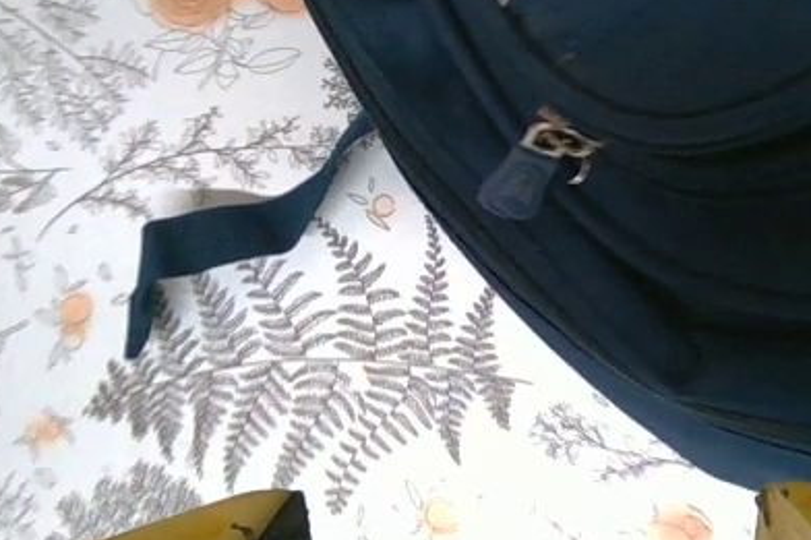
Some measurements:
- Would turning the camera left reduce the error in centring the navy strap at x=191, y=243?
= yes
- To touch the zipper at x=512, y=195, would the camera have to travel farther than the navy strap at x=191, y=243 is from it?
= no
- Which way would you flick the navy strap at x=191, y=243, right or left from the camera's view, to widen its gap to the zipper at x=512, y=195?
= left
